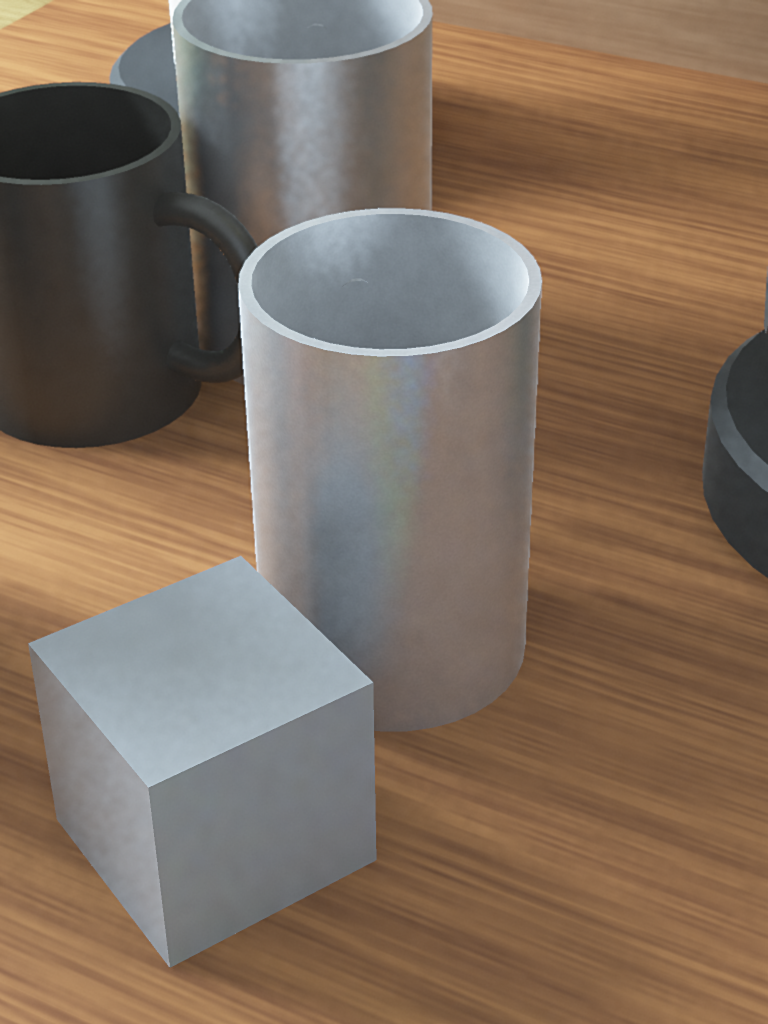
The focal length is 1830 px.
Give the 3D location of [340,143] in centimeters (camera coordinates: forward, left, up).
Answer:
(54.8, 1.3, 11.0)

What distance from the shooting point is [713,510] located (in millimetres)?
533

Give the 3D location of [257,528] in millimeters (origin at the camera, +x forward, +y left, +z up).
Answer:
(462, 32, -4)

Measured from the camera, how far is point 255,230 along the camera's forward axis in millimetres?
567

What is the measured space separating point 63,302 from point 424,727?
175 mm

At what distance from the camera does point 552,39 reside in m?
0.837

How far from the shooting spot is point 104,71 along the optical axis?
817 mm

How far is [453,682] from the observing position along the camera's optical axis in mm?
464

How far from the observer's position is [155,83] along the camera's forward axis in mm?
718

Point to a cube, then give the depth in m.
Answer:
[208,754], 0.383 m

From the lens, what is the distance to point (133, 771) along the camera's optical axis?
1.246ft

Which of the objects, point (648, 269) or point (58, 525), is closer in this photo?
point (58, 525)

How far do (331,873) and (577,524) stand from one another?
0.156 m

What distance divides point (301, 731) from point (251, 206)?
220mm

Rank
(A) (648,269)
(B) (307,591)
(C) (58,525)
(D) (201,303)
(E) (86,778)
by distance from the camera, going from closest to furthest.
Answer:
(E) (86,778)
(B) (307,591)
(C) (58,525)
(D) (201,303)
(A) (648,269)

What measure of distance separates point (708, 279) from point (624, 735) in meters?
0.244

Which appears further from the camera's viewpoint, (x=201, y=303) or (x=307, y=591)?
(x=201, y=303)

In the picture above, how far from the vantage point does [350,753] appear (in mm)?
408
